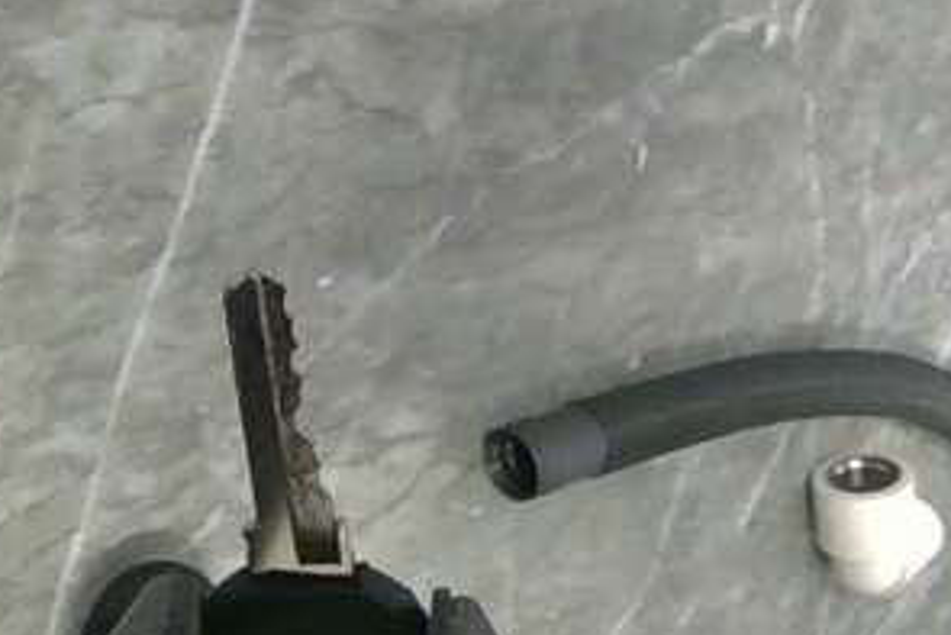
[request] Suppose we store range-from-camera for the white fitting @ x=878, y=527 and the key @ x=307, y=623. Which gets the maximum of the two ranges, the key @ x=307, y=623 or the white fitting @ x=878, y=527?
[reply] the white fitting
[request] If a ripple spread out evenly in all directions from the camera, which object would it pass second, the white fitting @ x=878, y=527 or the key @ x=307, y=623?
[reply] the white fitting
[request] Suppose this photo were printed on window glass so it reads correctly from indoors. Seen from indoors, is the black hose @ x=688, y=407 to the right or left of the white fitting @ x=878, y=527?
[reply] left
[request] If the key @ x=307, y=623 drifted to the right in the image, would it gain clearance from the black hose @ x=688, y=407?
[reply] no
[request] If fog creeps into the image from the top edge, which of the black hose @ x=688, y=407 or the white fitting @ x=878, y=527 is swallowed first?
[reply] the black hose
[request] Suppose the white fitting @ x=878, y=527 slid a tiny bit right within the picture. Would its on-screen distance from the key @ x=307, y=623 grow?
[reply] yes
